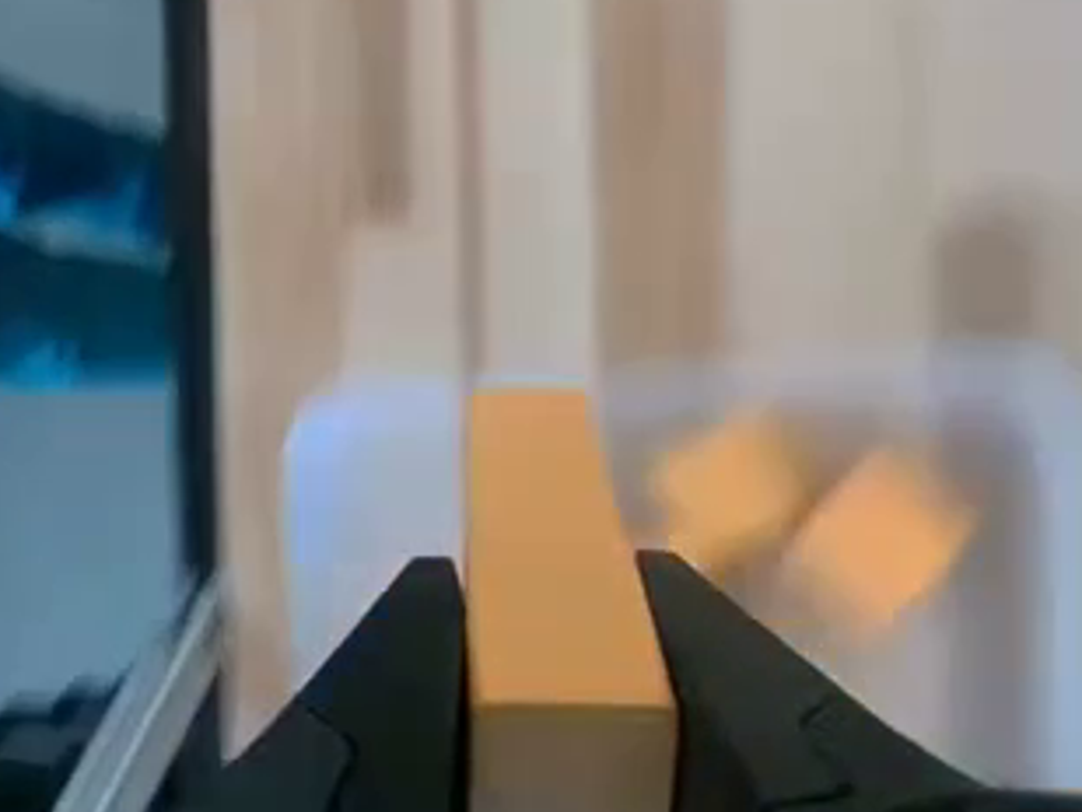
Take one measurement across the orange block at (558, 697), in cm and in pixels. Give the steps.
Physical size: about 1.4 cm
Edge pixels: (469, 697), (672, 699)
Apparent size = sqrt((672 - 469)^2 + (699 - 697)^2) = 203 px
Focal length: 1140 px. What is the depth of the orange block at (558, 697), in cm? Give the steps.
Distance = focal length * physical size / apparent size = 1140 * 1.4 / 203 = 7.9 cm
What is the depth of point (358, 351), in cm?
37.4
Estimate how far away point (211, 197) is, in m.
0.41
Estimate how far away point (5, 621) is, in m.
1.39
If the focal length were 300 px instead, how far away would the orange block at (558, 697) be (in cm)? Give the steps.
Distance = focal length * physical size / apparent size = 300 * 1.4 / 203 = 2.1 cm
